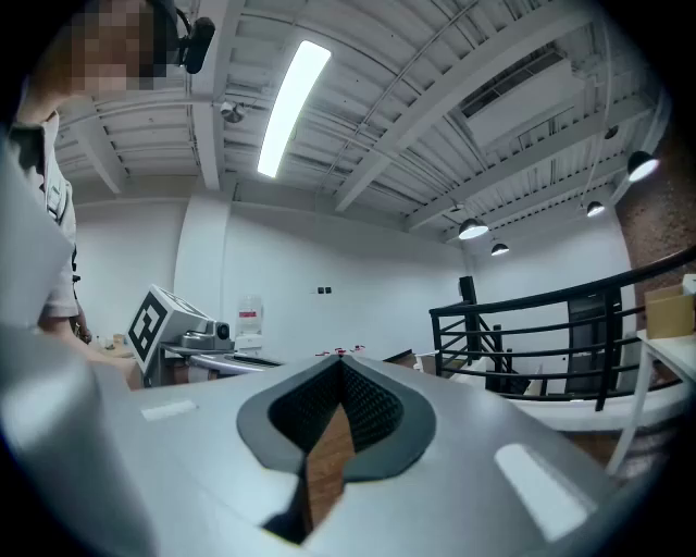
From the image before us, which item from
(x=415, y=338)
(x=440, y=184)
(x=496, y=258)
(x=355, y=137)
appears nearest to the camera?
(x=355, y=137)

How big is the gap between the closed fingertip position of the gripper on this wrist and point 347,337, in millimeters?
2495

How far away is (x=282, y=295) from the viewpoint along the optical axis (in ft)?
6.839

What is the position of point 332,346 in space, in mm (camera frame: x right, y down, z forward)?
(-184, 1076, 2283)

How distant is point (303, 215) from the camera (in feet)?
7.938

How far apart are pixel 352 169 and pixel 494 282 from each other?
5686 mm

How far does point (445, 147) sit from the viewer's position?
68.07 inches

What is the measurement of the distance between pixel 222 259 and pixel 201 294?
18.05 inches

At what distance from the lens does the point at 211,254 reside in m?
1.547

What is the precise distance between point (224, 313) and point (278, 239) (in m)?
1.197

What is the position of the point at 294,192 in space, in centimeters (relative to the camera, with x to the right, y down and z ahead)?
(-80.3, -129.0, 239.4)

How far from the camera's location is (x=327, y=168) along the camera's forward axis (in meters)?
2.083

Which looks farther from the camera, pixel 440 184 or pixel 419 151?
pixel 440 184

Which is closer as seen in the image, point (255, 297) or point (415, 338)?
point (255, 297)

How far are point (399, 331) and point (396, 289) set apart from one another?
793mm

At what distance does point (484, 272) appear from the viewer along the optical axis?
15.393ft

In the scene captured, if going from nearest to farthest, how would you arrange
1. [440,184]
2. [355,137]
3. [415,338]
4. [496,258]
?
1. [355,137]
2. [440,184]
3. [415,338]
4. [496,258]

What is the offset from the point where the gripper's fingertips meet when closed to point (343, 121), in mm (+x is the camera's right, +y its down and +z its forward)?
(-11, -1703, 1299)

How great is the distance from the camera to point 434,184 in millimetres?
2410

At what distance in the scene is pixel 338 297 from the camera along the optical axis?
97.56 inches

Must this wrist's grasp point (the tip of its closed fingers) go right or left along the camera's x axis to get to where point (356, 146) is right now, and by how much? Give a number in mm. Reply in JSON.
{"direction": "right", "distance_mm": 150}

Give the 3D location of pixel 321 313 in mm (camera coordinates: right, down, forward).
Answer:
(-337, 584, 2301)

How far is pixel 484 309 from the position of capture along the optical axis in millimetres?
1057

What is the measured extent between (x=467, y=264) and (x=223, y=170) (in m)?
7.055

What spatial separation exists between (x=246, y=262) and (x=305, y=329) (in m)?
1.174

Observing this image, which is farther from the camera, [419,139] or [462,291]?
[462,291]

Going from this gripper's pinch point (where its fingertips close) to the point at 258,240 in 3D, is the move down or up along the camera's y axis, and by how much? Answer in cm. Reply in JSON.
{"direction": "up", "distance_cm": 48.7}
